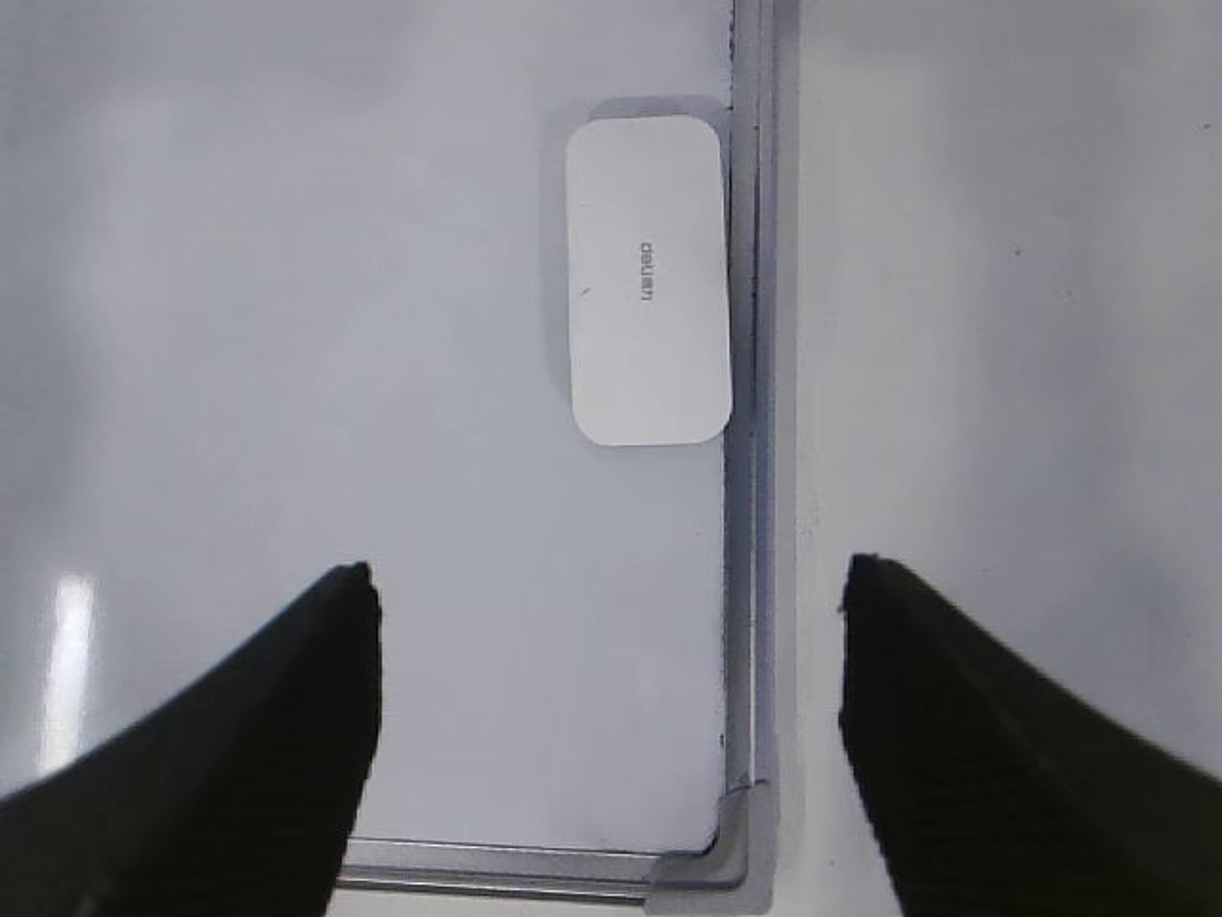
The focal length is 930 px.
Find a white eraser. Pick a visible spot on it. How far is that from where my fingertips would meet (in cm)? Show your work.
Where the fingertips would meet: at (606, 619), depth ~ 12.1 cm
White eraser: at (646, 186), depth ~ 36.3 cm
Forward = object depth - fingertip depth = 36.3 - 12.1 = 24.2 cm
Right of the fingertips ~ 1.3 cm
Down from the fingertips ~ -11.7 cm
Distance = sqrt(forward**2 + right**2 + down**2) = sqrt(24.2**2 + 1.3**2 + (-11.7)**2) = 26.9 cm
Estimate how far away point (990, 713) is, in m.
0.083
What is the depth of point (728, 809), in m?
0.359
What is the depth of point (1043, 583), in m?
0.376
